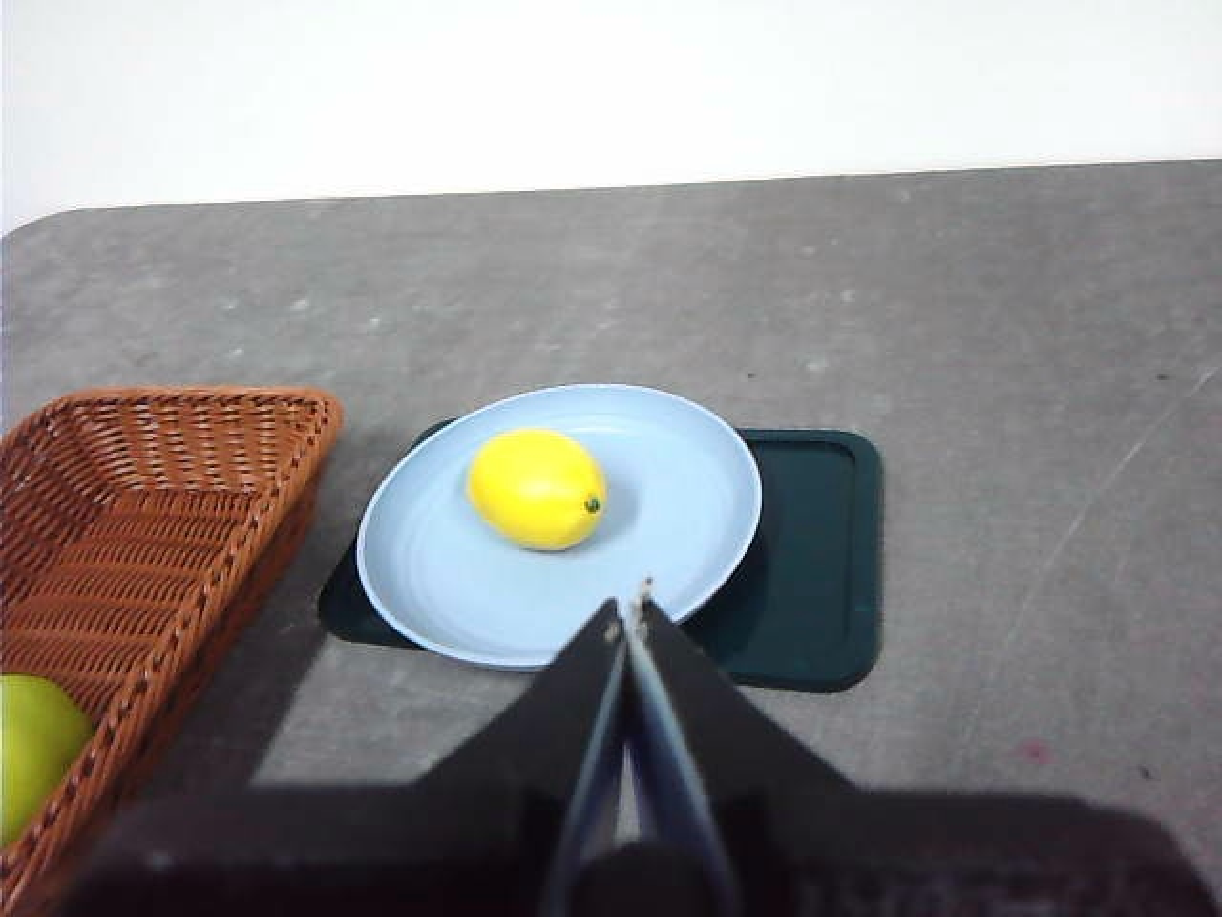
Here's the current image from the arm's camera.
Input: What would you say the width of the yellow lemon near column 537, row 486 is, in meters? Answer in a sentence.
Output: The width across the yellow lemon near column 537, row 486 works out to 0.066m.
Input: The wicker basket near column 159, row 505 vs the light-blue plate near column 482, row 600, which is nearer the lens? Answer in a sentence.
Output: Of the two, the wicker basket near column 159, row 505 and the light-blue plate near column 482, row 600, the one nearest the camera is the light-blue plate.
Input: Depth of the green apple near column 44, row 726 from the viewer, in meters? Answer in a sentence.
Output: The distance between the lens and the green apple near column 44, row 726 is 0.318m.
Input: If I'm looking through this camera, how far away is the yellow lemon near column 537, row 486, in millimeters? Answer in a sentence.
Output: Relative to the camera, the yellow lemon near column 537, row 486 sits at a depth of 392mm.
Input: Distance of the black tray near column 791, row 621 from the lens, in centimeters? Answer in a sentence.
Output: The range from the camera to the black tray near column 791, row 621 is 37.7cm.
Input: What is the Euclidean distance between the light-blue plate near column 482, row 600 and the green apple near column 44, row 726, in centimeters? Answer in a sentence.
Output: The vector from the light-blue plate near column 482, row 600 to the green apple near column 44, row 726 has a length of 17.3cm.
